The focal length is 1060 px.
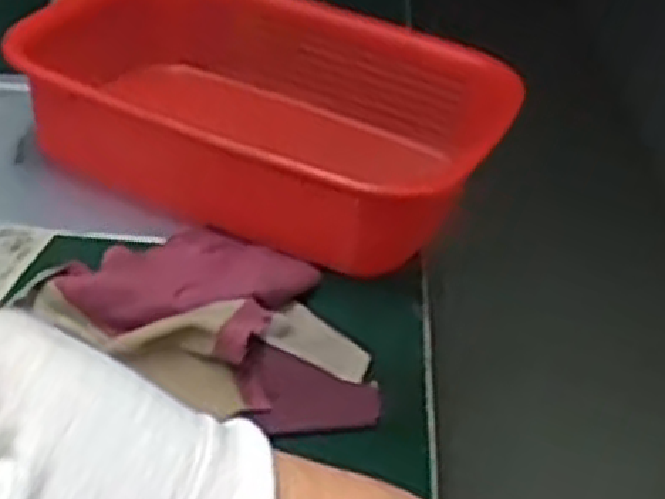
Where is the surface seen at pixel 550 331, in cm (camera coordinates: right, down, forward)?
(34.6, 13.2, 174.1)

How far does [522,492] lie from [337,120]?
131.1 centimetres

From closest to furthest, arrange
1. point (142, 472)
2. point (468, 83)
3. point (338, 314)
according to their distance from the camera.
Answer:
1. point (142, 472)
2. point (338, 314)
3. point (468, 83)

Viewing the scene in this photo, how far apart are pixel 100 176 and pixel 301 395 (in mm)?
220

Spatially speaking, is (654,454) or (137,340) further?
(654,454)

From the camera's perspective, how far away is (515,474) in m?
1.886

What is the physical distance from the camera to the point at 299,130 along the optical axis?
2.519ft

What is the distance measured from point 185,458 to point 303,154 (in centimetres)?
54.7

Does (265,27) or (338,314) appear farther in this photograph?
(265,27)

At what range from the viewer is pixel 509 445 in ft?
6.183

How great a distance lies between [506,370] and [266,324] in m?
1.349

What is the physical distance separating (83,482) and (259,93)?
55.9 centimetres

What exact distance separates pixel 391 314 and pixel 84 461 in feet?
1.184

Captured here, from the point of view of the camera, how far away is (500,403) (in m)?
1.844

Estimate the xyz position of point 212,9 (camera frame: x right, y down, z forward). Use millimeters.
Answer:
(-86, -173, 757)

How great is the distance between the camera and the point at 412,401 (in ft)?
1.696

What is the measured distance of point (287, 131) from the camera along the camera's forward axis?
771 mm

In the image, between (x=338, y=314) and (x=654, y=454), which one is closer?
(x=338, y=314)

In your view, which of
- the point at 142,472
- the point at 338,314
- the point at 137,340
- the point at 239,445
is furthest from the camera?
the point at 338,314

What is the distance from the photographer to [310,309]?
1.840 feet

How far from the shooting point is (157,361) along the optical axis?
47.7cm

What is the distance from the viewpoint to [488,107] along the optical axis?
2.302 feet

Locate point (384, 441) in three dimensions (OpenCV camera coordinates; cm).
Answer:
(2.4, 8.9, 49.5)
